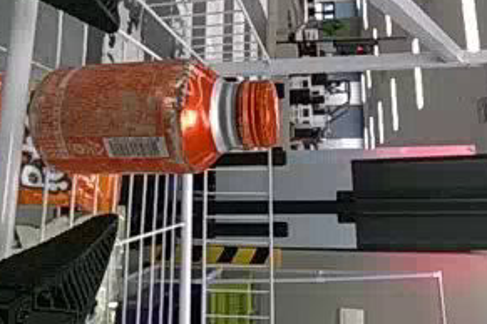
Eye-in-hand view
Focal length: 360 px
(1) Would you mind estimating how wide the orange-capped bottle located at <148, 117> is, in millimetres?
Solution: 58 mm.
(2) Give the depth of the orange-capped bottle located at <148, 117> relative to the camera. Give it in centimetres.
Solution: 17.8 cm.
